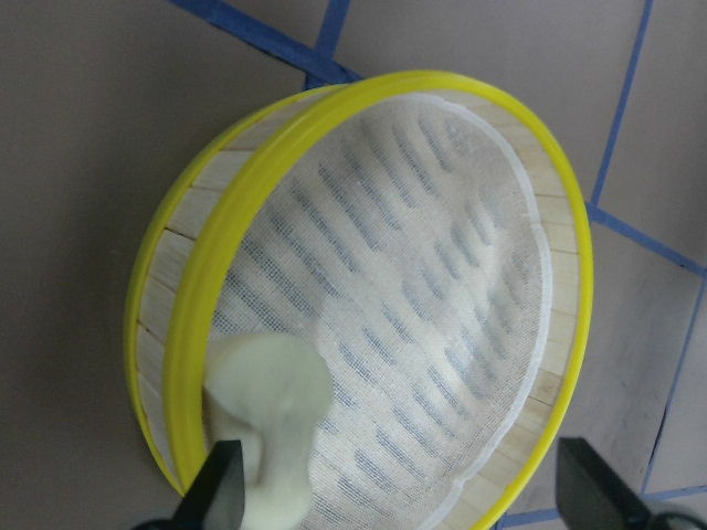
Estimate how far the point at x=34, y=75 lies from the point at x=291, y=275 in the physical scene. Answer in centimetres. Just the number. 11.2
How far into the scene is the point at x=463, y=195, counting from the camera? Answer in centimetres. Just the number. 25.3
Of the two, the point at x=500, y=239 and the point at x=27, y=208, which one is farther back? point at x=500, y=239
